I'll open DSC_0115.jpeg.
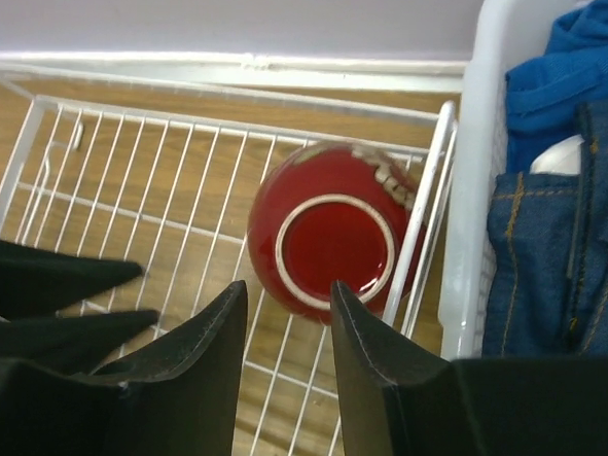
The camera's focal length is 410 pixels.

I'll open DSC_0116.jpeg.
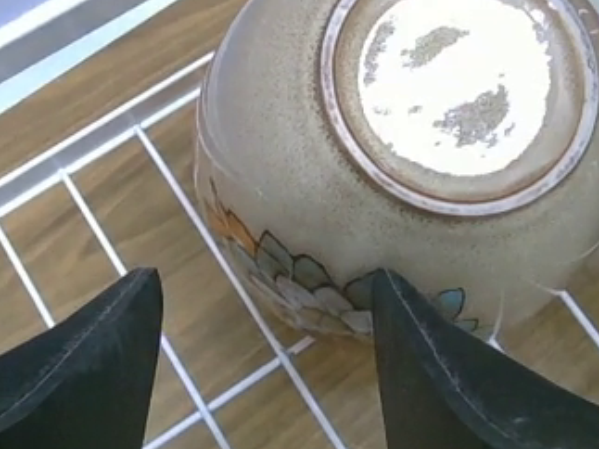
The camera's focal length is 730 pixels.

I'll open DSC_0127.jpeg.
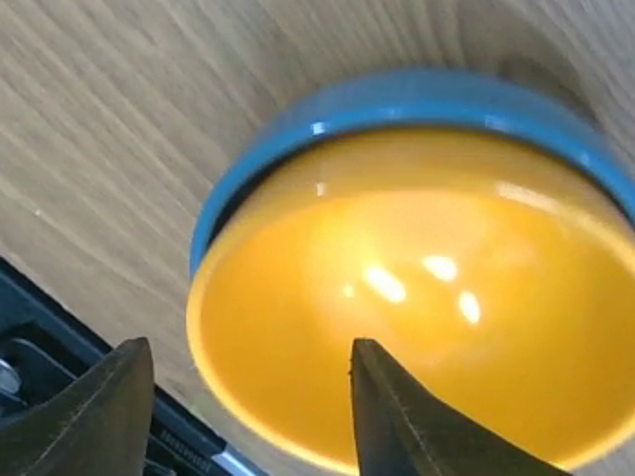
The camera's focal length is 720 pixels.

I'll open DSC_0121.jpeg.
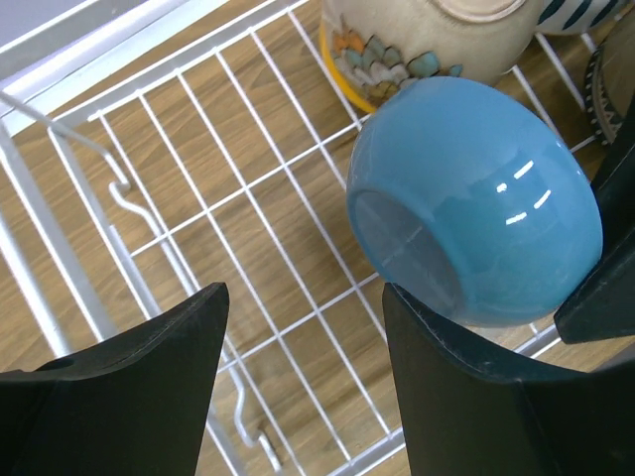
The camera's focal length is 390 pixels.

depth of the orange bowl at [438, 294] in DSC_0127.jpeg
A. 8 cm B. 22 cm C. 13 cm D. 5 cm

B. 22 cm

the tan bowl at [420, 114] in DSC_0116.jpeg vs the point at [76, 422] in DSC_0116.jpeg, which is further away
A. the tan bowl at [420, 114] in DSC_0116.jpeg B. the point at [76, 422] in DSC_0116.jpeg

A. the tan bowl at [420, 114] in DSC_0116.jpeg

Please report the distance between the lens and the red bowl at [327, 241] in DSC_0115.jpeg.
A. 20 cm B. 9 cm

A. 20 cm

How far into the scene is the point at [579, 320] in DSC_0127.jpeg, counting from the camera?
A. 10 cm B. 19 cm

B. 19 cm

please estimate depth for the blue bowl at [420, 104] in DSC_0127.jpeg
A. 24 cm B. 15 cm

B. 15 cm

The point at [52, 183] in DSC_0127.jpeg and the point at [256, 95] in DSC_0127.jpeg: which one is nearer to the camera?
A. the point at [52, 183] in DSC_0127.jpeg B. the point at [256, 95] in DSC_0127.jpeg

B. the point at [256, 95] in DSC_0127.jpeg

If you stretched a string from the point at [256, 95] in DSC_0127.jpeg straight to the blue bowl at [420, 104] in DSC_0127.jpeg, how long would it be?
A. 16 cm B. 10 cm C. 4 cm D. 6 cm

D. 6 cm

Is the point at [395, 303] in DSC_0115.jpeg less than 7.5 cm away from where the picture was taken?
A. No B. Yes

A. No

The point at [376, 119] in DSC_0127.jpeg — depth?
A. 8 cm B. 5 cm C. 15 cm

C. 15 cm

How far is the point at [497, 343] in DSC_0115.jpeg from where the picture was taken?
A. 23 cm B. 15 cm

A. 23 cm

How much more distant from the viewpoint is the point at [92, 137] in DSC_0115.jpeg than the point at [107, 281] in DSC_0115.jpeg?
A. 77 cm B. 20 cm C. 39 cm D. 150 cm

B. 20 cm

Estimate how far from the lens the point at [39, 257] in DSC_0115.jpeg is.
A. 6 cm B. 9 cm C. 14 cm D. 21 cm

D. 21 cm

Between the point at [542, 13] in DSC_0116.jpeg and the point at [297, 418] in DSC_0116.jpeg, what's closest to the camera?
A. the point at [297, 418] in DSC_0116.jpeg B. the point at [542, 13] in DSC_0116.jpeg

B. the point at [542, 13] in DSC_0116.jpeg

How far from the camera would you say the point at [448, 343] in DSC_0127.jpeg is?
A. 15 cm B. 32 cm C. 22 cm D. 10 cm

C. 22 cm

